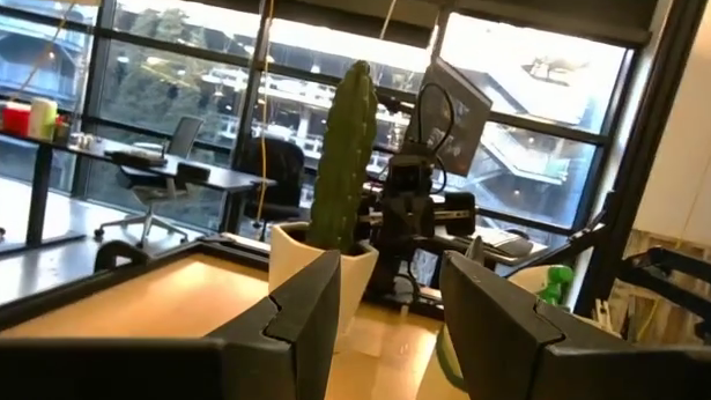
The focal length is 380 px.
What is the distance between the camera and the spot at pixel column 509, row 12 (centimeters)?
311.4 cm.

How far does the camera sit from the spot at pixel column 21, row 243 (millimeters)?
2496 mm.

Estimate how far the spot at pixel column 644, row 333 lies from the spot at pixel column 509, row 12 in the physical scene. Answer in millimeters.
2827 mm.

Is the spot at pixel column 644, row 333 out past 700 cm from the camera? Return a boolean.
False

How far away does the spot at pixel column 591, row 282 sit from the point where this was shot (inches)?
25.1 in.

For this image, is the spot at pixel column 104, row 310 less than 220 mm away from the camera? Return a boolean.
False

